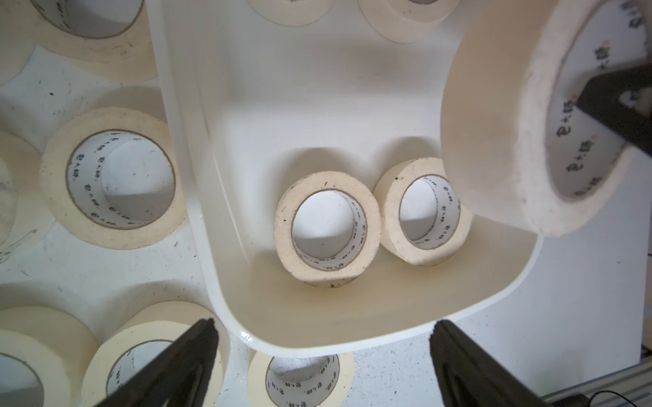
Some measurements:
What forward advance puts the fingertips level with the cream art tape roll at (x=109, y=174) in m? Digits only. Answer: 0.146
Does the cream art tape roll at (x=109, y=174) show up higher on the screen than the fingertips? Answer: yes
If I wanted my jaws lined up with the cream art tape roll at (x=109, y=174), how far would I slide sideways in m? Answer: 0.209 left
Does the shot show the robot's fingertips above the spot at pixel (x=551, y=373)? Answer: yes
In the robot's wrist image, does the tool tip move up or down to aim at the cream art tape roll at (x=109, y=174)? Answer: up
